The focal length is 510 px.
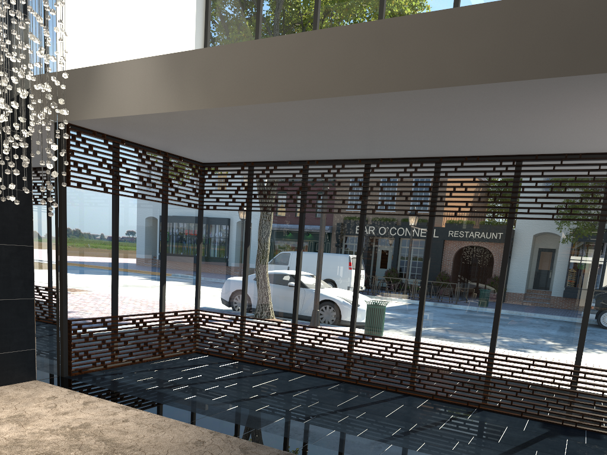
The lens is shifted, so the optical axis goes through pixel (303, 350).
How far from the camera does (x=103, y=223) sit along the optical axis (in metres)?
6.16

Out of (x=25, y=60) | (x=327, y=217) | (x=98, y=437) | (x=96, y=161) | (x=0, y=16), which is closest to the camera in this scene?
(x=0, y=16)

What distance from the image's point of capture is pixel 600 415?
17.5ft

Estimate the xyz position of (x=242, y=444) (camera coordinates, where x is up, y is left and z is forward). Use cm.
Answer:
(-79, 51, 425)

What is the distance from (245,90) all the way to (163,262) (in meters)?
3.26

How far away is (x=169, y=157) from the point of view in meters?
6.78

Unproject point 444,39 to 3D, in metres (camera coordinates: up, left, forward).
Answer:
(2.12, -0.96, 3.49)

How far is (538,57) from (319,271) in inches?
151

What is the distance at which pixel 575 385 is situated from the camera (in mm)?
5419

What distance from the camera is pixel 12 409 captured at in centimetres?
470

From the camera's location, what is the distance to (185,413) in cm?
498

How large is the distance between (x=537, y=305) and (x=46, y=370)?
18.1 ft

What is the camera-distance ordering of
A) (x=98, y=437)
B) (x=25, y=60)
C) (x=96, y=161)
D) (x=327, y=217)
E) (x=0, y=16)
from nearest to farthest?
(x=0, y=16), (x=98, y=437), (x=25, y=60), (x=96, y=161), (x=327, y=217)

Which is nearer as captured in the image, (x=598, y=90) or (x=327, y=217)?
(x=598, y=90)

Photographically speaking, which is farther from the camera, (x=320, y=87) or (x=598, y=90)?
(x=320, y=87)

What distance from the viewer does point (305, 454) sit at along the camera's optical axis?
416 cm

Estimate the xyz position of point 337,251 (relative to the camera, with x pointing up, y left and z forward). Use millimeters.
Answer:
(1274, -439, 6591)

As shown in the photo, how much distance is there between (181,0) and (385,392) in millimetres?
5752

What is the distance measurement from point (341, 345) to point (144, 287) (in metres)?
2.76

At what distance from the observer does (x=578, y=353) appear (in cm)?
537

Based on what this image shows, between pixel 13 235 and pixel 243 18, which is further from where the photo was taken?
pixel 243 18

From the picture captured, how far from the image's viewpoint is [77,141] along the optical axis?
5.59 m

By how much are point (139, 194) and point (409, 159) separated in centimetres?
337
